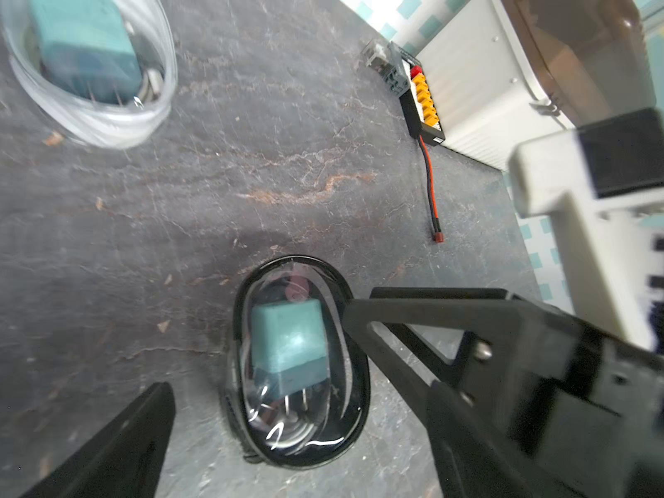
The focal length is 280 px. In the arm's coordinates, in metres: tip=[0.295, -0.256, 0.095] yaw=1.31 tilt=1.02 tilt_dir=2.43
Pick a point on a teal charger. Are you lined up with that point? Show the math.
Teal charger: at (288, 340)
Going straight down, the gripper lands at: (227, 390)
Offset right in the picture ≈ 0.027 m
Offset up in the picture ≈ 0.022 m
Picture right, in the arm's axes = (cos(yaw), sin(yaw)) = (cos(1.31), sin(1.31)) = (0.258, 0.966)
Picture up, in the arm's axes = (-sin(yaw), cos(yaw)) = (-0.966, 0.258)
Move = offset right · picture right + offset up · picture up = 0.027 · (0.258, 0.966) + 0.022 · (-0.966, 0.258) = (-0.014, 0.032) m
Goal = tip + move = (0.295, -0.256) + (-0.014, 0.032) = (0.281, -0.224) m
Length of the move = √((-0.014)² + 0.032²) = 0.035 m
Lined up (within 0.02 m)? 0.035 ≥ 0.02, so no
